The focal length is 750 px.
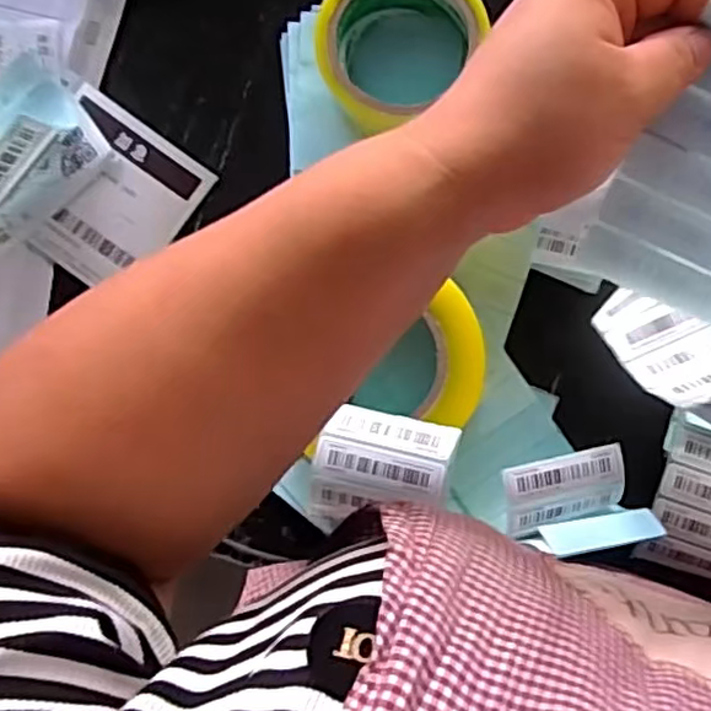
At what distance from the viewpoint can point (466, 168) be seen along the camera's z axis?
0.240 m

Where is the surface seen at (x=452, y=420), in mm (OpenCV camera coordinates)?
(57, 35, 410)

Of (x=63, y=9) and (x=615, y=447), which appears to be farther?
(x=63, y=9)

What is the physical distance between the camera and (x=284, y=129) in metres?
0.476

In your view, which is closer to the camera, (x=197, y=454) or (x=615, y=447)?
(x=197, y=454)

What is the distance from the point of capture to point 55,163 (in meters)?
0.502

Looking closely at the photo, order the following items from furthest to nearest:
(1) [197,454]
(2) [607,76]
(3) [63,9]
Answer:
(3) [63,9]
(1) [197,454]
(2) [607,76]

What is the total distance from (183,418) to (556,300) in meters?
0.248

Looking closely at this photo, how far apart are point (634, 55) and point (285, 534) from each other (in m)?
0.349

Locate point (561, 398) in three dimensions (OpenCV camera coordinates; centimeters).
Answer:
(12.9, 2.6, 44.2)

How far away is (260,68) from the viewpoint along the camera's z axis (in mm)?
481

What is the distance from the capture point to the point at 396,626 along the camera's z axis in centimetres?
21.9

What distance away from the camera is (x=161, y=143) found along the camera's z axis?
0.490 m

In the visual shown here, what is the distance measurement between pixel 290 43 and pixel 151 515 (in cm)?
31.1

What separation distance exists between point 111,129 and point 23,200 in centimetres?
6.8

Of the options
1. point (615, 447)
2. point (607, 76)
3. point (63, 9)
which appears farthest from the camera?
point (63, 9)

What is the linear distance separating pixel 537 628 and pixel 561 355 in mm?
230

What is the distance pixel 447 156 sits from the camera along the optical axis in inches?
9.50

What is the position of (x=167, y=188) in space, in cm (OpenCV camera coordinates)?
(-10.8, -10.4, 49.1)

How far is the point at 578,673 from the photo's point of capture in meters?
0.231

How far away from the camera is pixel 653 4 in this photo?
0.250m

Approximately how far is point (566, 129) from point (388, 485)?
0.745 ft

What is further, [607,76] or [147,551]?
[147,551]
